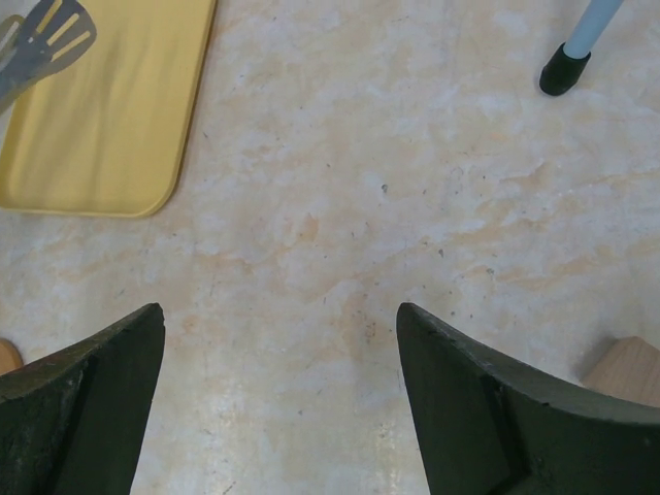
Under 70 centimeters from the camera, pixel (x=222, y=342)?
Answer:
Yes
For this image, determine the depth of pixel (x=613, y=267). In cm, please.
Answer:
Roughly 24.9 centimeters from the viewpoint.
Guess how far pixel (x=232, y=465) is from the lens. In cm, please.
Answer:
About 28.5 centimeters.
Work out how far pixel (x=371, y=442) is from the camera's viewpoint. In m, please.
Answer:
Depth: 0.264 meters.
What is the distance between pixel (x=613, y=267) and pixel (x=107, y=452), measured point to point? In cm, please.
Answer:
That's roughly 25.5 centimeters.
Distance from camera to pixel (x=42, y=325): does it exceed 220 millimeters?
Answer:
Yes
